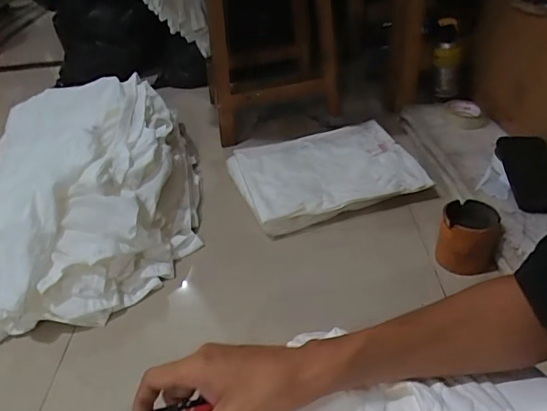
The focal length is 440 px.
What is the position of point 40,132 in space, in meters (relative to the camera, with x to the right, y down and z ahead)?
(-0.602, -0.189, 1.114)

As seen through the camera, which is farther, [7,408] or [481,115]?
[481,115]

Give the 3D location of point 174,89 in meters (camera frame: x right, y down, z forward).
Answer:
(-0.334, -0.392, 1.471)

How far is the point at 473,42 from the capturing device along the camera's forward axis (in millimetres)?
1140

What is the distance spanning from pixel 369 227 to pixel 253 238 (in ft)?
0.74

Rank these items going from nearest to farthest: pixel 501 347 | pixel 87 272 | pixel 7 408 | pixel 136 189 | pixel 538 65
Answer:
1. pixel 501 347
2. pixel 7 408
3. pixel 87 272
4. pixel 136 189
5. pixel 538 65

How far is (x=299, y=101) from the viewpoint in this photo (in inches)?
47.87

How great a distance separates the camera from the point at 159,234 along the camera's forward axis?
2.599 feet

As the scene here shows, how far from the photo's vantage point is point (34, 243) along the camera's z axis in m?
0.70

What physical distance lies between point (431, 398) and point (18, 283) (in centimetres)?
59.7

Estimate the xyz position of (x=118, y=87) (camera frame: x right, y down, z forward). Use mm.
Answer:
(-382, -290, 1067)

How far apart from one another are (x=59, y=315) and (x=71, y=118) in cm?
60.4

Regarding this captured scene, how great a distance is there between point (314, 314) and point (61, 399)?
39.0 cm

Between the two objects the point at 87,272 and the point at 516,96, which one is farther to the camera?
the point at 516,96

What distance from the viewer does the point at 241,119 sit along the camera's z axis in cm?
119.6

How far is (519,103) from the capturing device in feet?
3.06

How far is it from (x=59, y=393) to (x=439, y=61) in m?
1.03

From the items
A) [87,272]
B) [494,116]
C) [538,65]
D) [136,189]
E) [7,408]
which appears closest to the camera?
[7,408]

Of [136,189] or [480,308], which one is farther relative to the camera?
[136,189]

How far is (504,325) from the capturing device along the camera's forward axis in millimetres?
365

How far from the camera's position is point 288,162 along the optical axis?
0.96 metres

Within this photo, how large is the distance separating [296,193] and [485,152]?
0.39 metres

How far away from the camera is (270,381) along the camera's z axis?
0.31m
